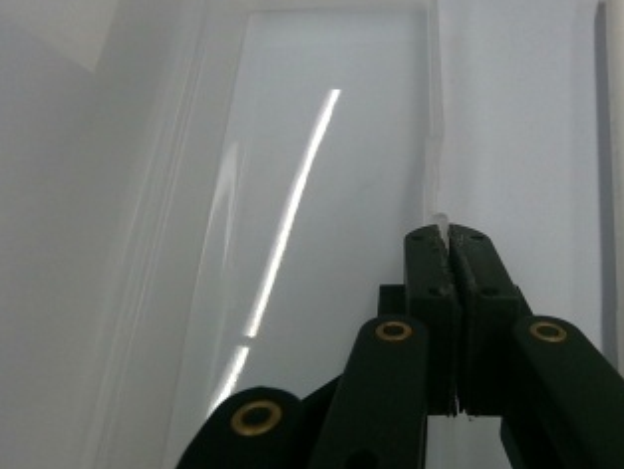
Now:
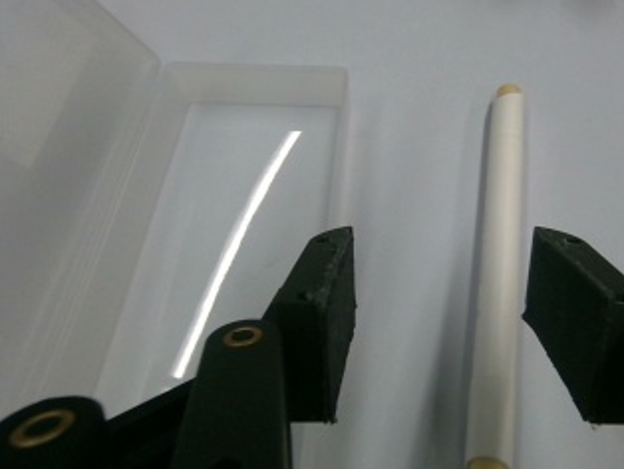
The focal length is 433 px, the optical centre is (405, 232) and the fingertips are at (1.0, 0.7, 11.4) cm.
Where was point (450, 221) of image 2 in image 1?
[567, 138]
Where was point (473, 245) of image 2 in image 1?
[598, 165]
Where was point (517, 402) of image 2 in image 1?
out of view
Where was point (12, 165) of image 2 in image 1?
[73, 67]
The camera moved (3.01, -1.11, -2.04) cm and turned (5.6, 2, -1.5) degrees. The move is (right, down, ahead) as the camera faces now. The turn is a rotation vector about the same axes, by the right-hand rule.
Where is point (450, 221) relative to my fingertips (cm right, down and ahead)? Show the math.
Same point in image 1: (567, 138)
Lens distortion: small
Corrected for the turn = (567, 138) rotated by (-5.6, -2, 1.5) degrees = (549, 186)
Parallax in x = 549 − 450 = 99 px
Pixels from centre = 549 − 405 = 144 px
Depth = (focal length × move right − pixels from centre × move ahead) ÷ parallax = (433 × 3.01 − 144 × (-2.04)) ÷ 99 = (1303.33 − (-293.76)) ÷ 99 = 1597.09 ÷ 99 = 16.1 cm
Right of the camera = (x − centre x) × depth ÷ focal length = (450 − 405) × 16.1 ÷ 433 = 1.7 cm
Down from the camera = (y − centre y) × depth ÷ focal length = (221 − 232) × 16.1 ÷ 433 = -0.4 cm
From the fingertips = (right, down, depth) − fingertips = (1.7, -0.4, 16.1) − (1.0, 0.7, 11.4) = (0.7, -1.1, 4.7) cm
Between the fingers? no
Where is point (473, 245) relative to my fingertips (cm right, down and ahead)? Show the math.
Same point in image 1: (598, 165)
Lens distortion: small
Corrected for the turn = (598, 165) rotated by (-5.6, -2, 1.5) degrees = (579, 213)
Parallax in x = 579 − 473 = 106 px
Pixels from centre = 579 − 405 = 174 px
Depth = (focal length × move right − pixels from centre × move ahead) ÷ parallax = (433 × 3.01 − 174 × (-2.04)) ÷ 106 = (1303.33 − (-354.96)) ÷ 106 = 1658.29 ÷ 106 = 15.6 cm
Right of the camera = (x − centre x) × depth ÷ focal length = (473 − 405) × 15.6 ÷ 433 = 2.4 cm
Down from the camera = (y − centre y) × depth ÷ focal length = (245 − 232) × 15.6 ÷ 433 = 0.5 cm
From the fingertips = (right, down, depth) − fingertips = (2.4, 0.5, 15.6) − (1.0, 0.7, 11.4) = (1.4, -0.2, 4.2) cm
Between the fingers? no
